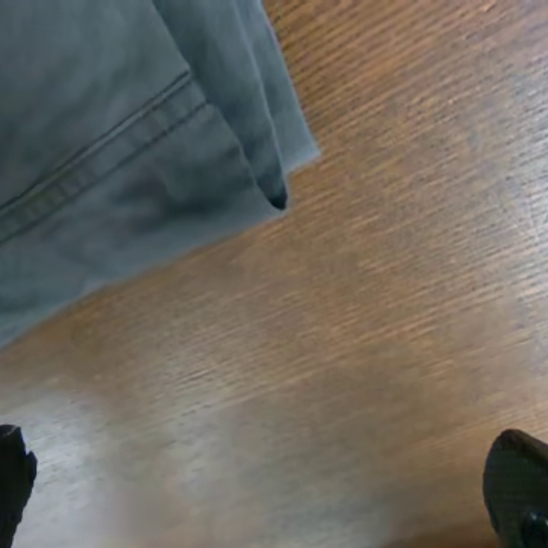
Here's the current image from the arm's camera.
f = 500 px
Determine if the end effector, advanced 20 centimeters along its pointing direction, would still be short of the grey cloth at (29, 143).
no
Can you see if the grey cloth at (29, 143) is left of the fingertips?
yes
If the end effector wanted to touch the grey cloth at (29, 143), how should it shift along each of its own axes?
left: 7.0 centimeters; up: 4.4 centimeters; forward: 8.1 centimeters
